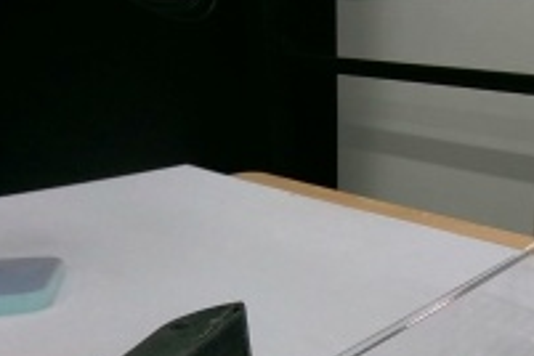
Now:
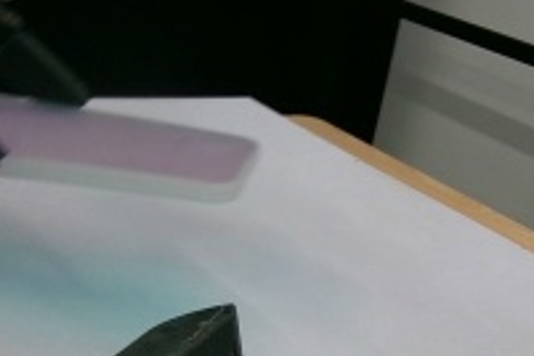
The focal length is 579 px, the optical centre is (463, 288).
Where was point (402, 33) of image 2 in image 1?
[341, 88]
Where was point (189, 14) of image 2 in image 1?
[134, 114]
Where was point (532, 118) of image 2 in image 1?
[481, 138]
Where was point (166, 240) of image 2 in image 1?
[102, 288]
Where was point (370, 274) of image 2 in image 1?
[305, 281]
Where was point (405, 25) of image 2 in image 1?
[342, 80]
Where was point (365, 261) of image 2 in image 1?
[300, 271]
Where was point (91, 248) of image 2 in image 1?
[28, 306]
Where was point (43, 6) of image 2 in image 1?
out of view
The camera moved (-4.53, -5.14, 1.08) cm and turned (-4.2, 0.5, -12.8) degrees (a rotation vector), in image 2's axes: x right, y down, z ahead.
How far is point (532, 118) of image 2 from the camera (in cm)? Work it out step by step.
In image 1: (481, 138)
Lens distortion: small
With the camera's turn undone = (481, 138) rotated by (4.2, -0.5, 12.8) degrees = (515, 100)
Shift in y = 100 - 118 = -18 px
Pixels from centre = 100 - 288 = -188 px
Depth = (focal length * move down - pixels from centre * move ahead) / shift = (579 * (-5.14) - (-188) * 1.08) / (-18) = (-2976.06 - (-203.04)) / (-18) = -2773.02 / (-18) = 154.1 cm
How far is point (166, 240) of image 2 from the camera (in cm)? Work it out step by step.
In image 1: (102, 288)
Lens distortion: small
With the camera's turn undone = (102, 288) rotated by (4.2, -0.5, 12.8) degrees = (106, 164)
Shift in y = 164 - 240 = -76 px
Pixels from centre = 164 - 288 = -124 px
Depth = (focal length * move down - pixels from centre * move ahead) / shift = (579 * (-5.14) - (-124) * 1.08) / (-76) = (-2976.06 - (-133.92)) / (-76) = -2842.14 / (-76) = 37.4 cm
